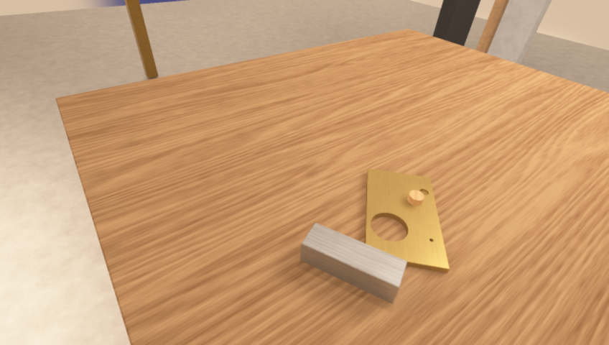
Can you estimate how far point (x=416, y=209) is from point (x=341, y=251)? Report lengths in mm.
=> around 145 mm
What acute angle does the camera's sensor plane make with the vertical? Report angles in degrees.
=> around 39 degrees
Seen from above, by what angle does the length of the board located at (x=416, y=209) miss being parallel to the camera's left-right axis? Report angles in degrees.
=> around 80 degrees
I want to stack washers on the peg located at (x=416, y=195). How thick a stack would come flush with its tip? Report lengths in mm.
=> around 10 mm
